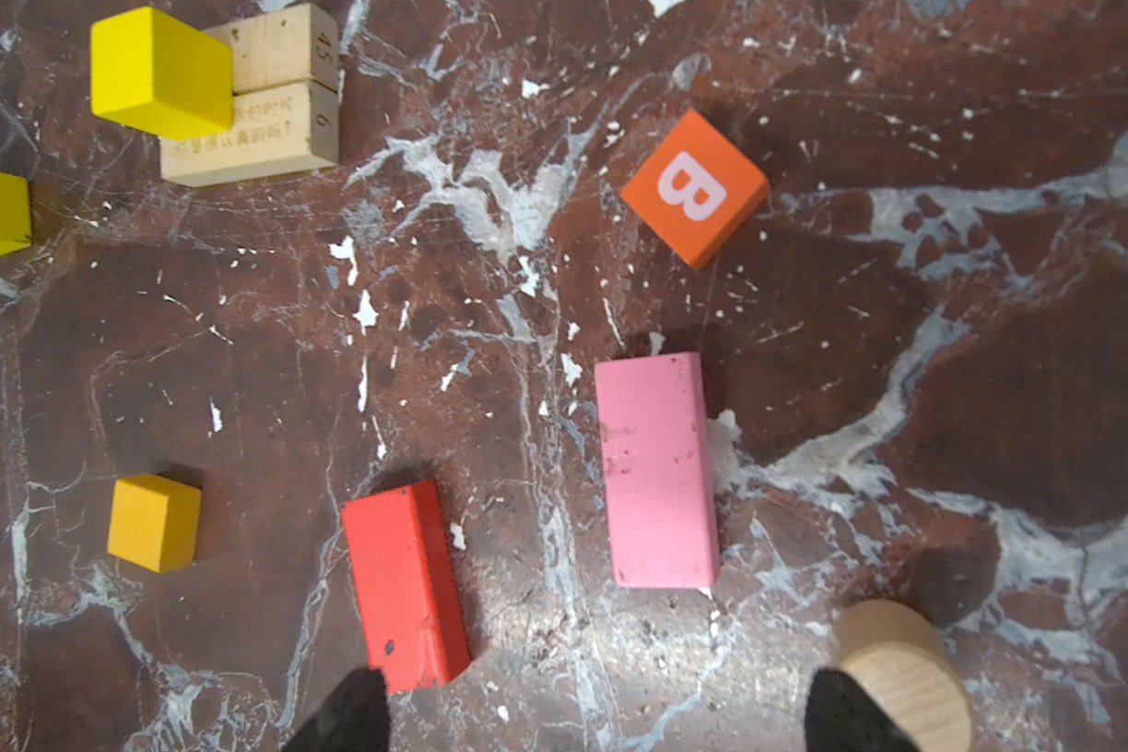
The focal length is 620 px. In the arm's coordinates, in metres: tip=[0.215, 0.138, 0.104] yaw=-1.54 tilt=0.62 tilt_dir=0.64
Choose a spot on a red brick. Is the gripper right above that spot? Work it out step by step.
Red brick: pixel (405, 585)
Spot straight below the gripper: (695, 549)
Offset right in the picture ≈ -0.095 m
Offset up in the picture ≈ -0.021 m
Picture right, in the arm's axes = (cos(yaw), sin(yaw)) = (cos(-1.54), sin(-1.54)) = (0.031, -1.000)
Picture up, in the arm's axes = (-sin(yaw), cos(yaw)) = (1.000, 0.031)
Move = offset right × picture right + offset up × picture up = -0.095 × (0.031, -1.000) + (-0.021) × (1.000, 0.031) = (-0.024, 0.094) m
New position = tip + move = (0.215, 0.138) + (-0.024, 0.094) = (0.191, 0.232) m
Distance to move = √((-0.024)² + 0.094²) = 0.097 m
Lined up (within 0.02 m)? 0.097 ≥ 0.02, so no
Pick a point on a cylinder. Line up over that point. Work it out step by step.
Cylinder: pixel (905, 680)
Spot straight below the gripper: (695, 549)
Offset right in the picture ≈ 0.050 m
Offset up in the picture ≈ -0.019 m
Picture right, in the arm's axes = (cos(yaw), sin(yaw)) = (cos(-1.54), sin(-1.54)) = (0.031, -1.000)
Picture up, in the arm's axes = (-sin(yaw), cos(yaw)) = (1.000, 0.031)
Move = offset right × picture right + offset up × picture up = 0.050 × (0.031, -1.000) + (-0.019) × (1.000, 0.031) = (-0.017, -0.051) m
New position = tip + move = (0.215, 0.138) + (-0.017, -0.051) = (0.198, 0.087) m
Distance to move = √((-0.017)² + (-0.051)²) = 0.054 m
Lined up to begin with (within 0.02 m)? 0.054 ≥ 0.02, so no
